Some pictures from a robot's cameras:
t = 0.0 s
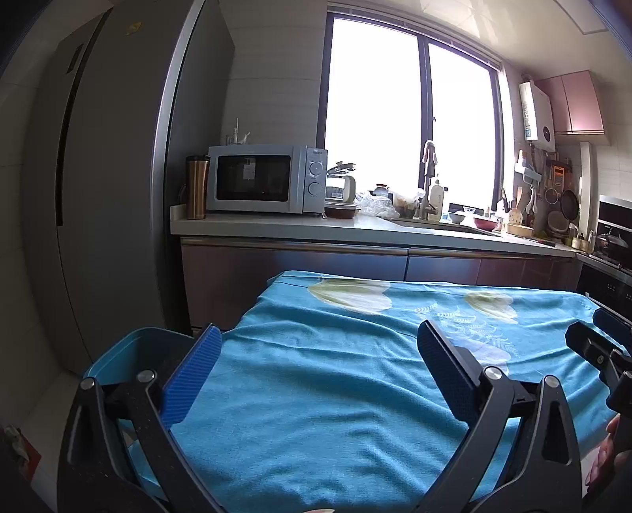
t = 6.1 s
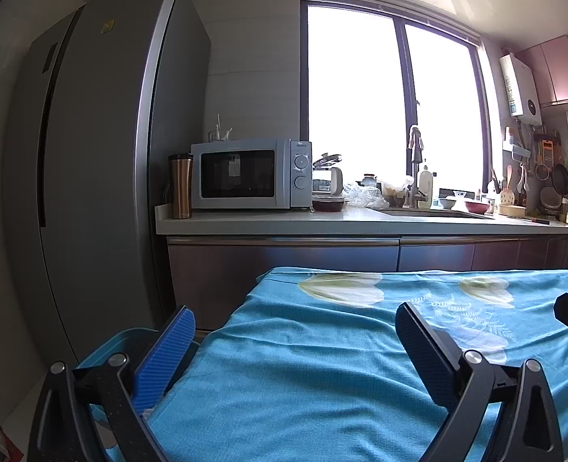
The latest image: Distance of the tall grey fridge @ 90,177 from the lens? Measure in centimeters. About 57 cm.
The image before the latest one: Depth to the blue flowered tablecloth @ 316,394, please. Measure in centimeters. About 21 cm.
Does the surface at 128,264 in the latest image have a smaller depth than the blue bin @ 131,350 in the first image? No.
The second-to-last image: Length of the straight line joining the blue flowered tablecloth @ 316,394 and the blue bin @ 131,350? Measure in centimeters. About 33 cm.
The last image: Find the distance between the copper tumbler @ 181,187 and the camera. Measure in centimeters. About 72 cm.
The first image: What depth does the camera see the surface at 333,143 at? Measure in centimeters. About 128 cm.
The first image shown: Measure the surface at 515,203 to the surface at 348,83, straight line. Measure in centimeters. About 140 cm.
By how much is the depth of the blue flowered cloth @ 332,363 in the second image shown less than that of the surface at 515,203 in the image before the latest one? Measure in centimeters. 106 cm.
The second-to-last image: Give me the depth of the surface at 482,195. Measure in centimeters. About 146 cm.
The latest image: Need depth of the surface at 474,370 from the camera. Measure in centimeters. About 5 cm.
